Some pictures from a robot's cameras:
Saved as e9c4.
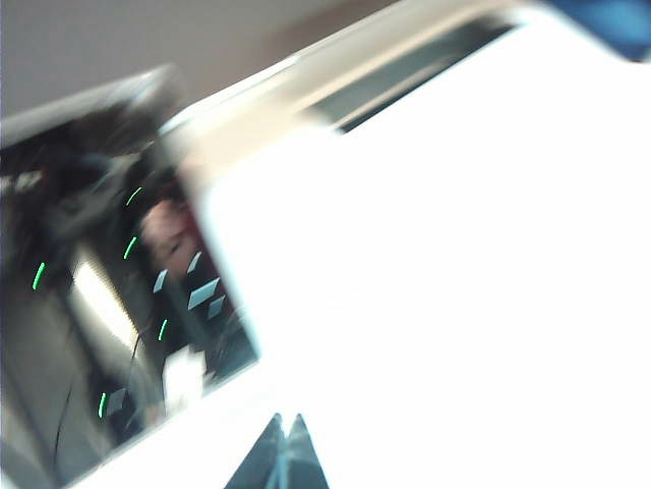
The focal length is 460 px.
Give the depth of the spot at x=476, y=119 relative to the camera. 55.4 cm
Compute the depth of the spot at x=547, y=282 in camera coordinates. 44.2 cm
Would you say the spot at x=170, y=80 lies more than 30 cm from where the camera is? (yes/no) yes
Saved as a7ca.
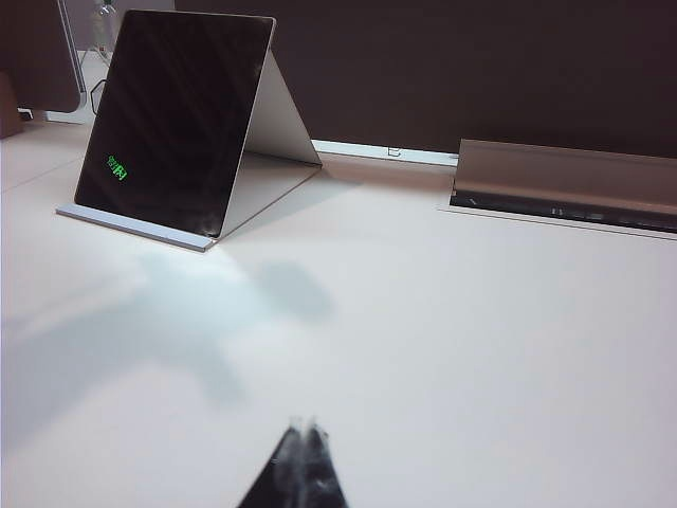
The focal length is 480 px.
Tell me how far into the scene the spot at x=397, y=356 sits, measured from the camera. 34.0 cm
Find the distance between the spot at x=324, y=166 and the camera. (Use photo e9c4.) 50.9 cm
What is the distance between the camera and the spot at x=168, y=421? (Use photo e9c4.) 36.7 cm
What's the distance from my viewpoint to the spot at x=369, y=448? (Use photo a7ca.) 27.4 cm
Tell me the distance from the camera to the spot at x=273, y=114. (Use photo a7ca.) 57.7 cm
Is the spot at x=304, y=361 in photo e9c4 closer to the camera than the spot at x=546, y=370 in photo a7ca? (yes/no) no
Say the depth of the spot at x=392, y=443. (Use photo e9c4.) 36.3 cm
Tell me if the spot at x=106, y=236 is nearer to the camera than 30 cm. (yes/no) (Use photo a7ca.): no
